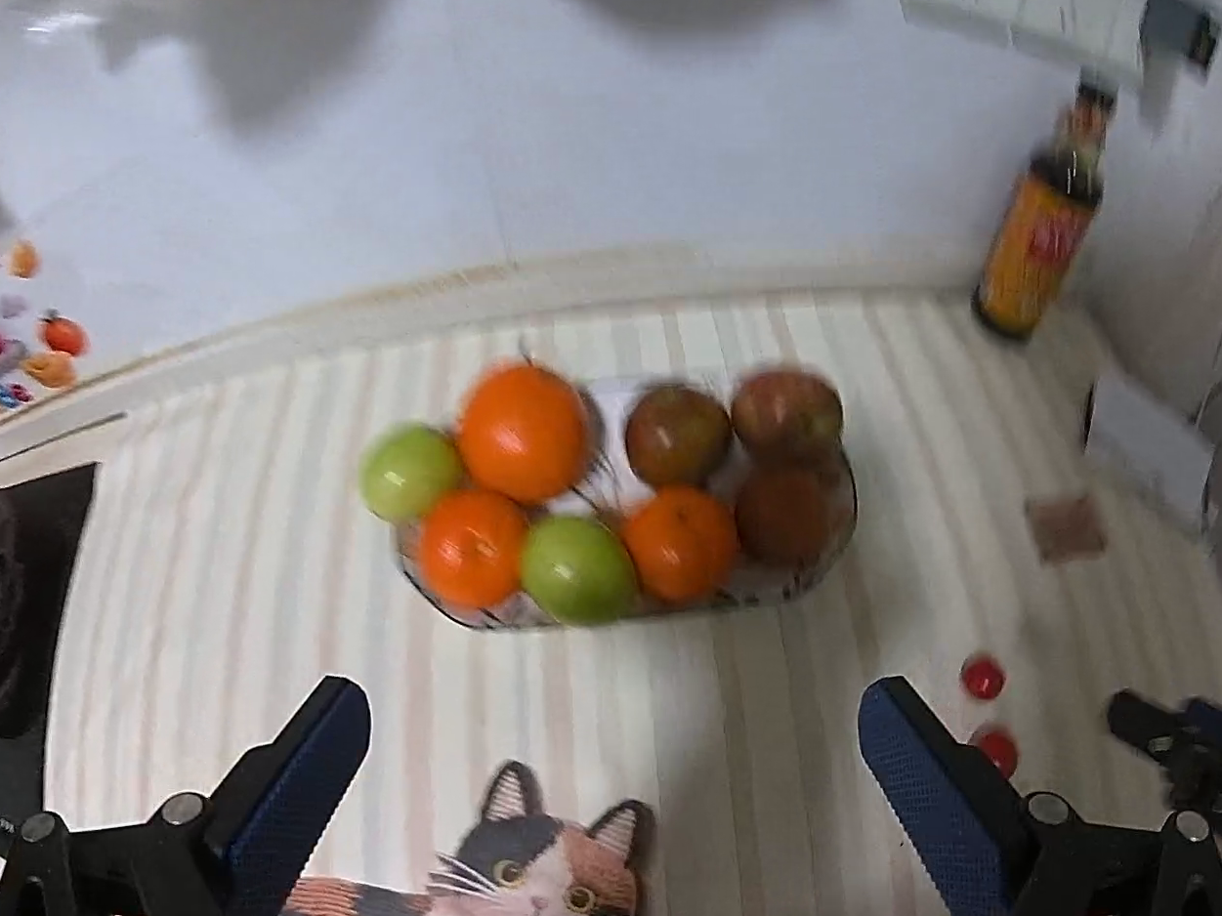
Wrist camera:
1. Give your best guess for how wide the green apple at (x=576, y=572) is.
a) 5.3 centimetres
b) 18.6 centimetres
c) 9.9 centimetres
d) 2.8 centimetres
a
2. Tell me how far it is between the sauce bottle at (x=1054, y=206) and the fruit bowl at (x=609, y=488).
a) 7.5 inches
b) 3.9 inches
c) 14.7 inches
c
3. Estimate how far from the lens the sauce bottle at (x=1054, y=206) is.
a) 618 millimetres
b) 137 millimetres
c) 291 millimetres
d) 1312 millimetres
c
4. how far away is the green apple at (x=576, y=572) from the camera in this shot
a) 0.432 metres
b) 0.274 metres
b
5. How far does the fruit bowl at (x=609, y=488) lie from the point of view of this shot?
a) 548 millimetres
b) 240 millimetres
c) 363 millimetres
c
